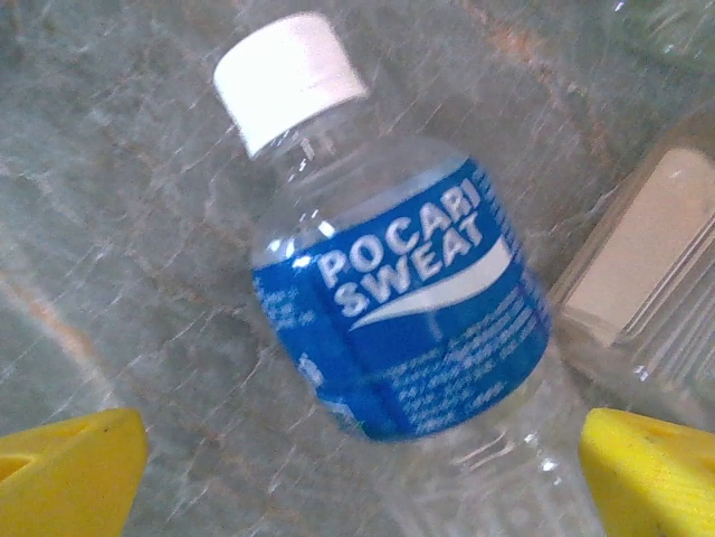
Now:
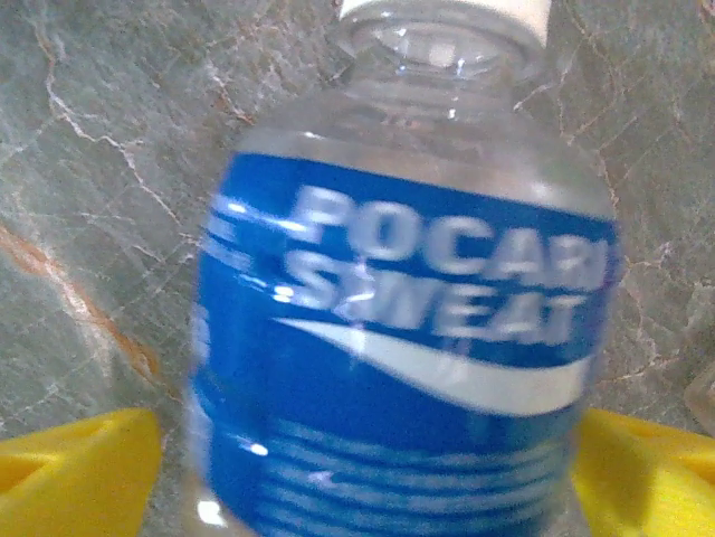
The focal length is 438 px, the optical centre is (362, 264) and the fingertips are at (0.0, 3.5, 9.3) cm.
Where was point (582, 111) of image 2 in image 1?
[395, 105]
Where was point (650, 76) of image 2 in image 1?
[444, 74]
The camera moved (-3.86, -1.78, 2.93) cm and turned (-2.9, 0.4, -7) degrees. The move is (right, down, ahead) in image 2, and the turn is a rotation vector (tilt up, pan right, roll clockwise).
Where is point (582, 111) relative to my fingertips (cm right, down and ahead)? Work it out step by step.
In image 1: (395, 105)
Lens distortion: small
Corrected for the turn = (395, 105) rotated by (2.9, -0.4, 7) degrees = (413, 85)
Shift in x = 413 - 582 = -169 px
Pixels from centre = 413 - 362 = 51 px
Depth = (focal length × move right - pixels from centre × move ahead) / shift = (438 × (-3.86) - 51 × 2.93) / (-169) = (-1690.68 - 149.43) / (-169) = -1840.11 / (-169) = 10.9 cm
Right of the camera = (x - centre x) × depth / focal length = (582 - 362) × 10.9 / 438 = 5.5 cm
Down from the camera = (y - centre y) × depth / focal length = (111 - 264) × 10.9 / 438 = -3.8 cm
From the fingertips = (right, down, depth) - fingertips = (5.5, -3.8, 10.9) - (0.0, 3.5, 9.3) = (5.5, -7.3, 1.6) cm
Between the fingers? no
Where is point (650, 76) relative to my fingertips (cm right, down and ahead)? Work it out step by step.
In image 1: (444, 74)
Lens distortion: small
Corrected for the turn = (444, 74) rotated by (2.9, -0.4, 7) degrees = (467, 59)
Shift in x = 467 - 650 = -183 px
Pixels from centre = 467 - 362 = 105 px
Depth = (focal length × move right - pixels from centre × move ahead) / shift = (438 × (-3.86) - 105 × 2.93) / (-183) = (-1690.68 - 307.65) / (-183) = -1998.33 / (-183) = 10.9 cm
Right of the camera = (x - centre x) × depth / focal length = (650 - 362) × 10.9 / 438 = 7.2 cm
Down from the camera = (y - centre y) × depth / focal length = (76 - 264) × 10.9 / 438 = -4.7 cm
From the fingertips = (right, down, depth) - fingertips = (7.2, -4.7, 10.9) - (0.0, 3.5, 9.3) = (7.2, -8.2, 1.6) cm
Between the fingers? no
